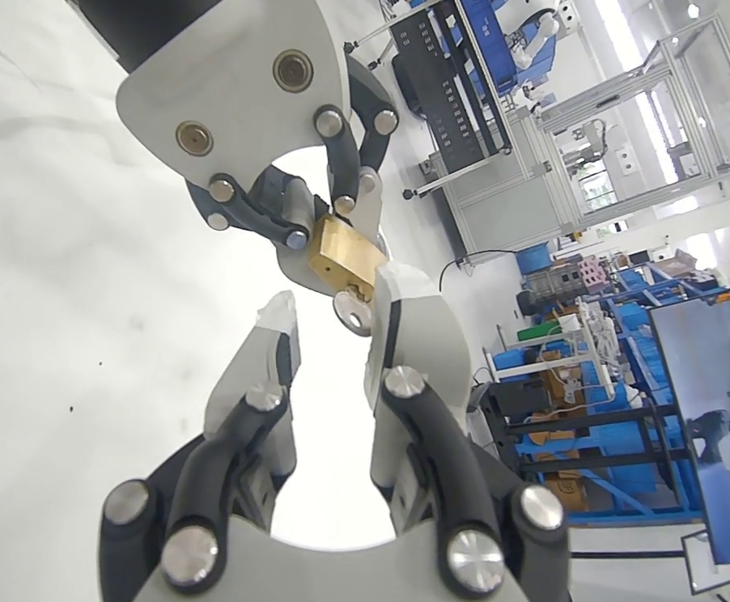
Is the camera more than 5 metres away from the point at <481, 257>? (Y/N)
N
I want to know how far the point at <483, 388> is from the camera. [meters] Answer in a sentence.
The range from the camera to the point at <483, 388> is 2.33 metres.
From the point at <481, 257>, how far is the point at <569, 451>? [meters] Answer in a sentence.
A string stretched from the point at <481, 257> to the point at <569, 451> would measure 1.51 metres.
Report the point-to-point distance between the point at <483, 388> and the point at <665, 534>. [meters] Answer in a sentence.
The vector from the point at <483, 388> to the point at <665, 534> has a length of 1.48 metres.
